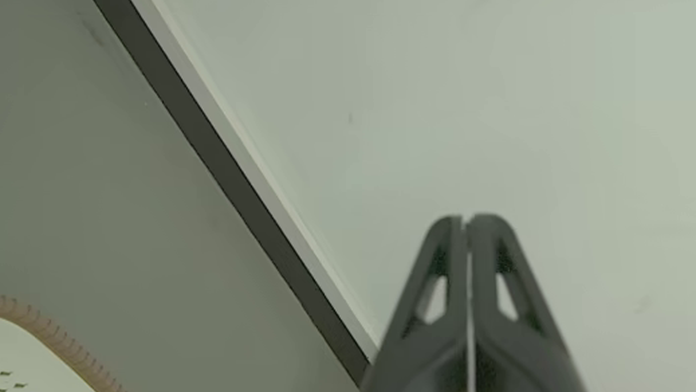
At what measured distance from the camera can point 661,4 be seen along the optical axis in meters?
0.54

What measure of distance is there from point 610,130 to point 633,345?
0.30 metres

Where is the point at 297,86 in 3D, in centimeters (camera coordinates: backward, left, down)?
(-68.3, 4.9, -11.2)

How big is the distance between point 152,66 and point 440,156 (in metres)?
0.31

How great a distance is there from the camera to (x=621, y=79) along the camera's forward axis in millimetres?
587

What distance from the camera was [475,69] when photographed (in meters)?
0.62

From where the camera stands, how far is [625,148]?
2.045 ft

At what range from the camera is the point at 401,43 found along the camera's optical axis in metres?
0.63

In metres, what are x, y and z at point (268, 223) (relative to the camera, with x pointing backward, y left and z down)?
(-0.785, 0.087, 0.031)

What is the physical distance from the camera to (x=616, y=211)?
66.6cm

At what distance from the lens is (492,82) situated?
623 mm

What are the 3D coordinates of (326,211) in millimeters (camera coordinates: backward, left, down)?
(-767, 21, 17)

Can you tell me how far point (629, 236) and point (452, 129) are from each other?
0.755ft

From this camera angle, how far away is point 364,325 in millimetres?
846

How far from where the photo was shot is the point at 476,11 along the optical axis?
58.9cm
